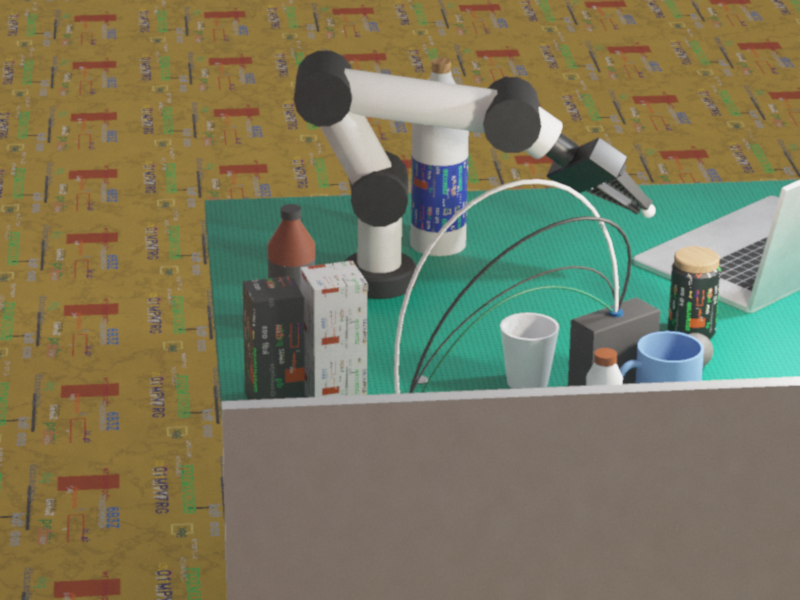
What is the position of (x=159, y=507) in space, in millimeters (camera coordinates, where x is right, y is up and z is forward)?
(-425, -367, 4366)

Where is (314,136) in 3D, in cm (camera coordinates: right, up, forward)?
(-20.3, 38.9, 587.5)

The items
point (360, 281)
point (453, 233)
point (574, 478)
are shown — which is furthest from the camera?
point (453, 233)

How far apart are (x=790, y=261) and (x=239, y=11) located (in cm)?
316.9

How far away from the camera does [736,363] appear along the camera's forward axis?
3.585 meters

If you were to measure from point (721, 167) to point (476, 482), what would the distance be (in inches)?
108.90

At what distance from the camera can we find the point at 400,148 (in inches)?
228.94

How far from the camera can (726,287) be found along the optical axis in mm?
3780

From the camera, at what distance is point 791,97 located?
612.6 cm

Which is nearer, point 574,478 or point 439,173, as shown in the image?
point 574,478

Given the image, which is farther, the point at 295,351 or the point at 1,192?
the point at 1,192

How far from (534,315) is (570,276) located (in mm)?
330

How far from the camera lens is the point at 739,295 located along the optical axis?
3.755m

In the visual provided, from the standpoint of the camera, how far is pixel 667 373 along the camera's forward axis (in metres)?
3.382

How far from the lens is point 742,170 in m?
5.719

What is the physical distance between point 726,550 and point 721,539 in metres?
0.019

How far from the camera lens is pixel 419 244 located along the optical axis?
12.801 feet
